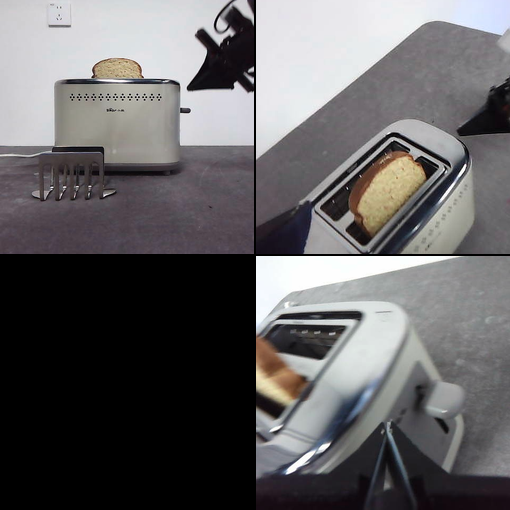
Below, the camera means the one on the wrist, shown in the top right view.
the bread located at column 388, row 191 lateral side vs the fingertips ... Left.
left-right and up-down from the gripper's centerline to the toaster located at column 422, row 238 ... Right: 3 mm / down: 175 mm.
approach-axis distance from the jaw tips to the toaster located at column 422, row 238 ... 218 mm.
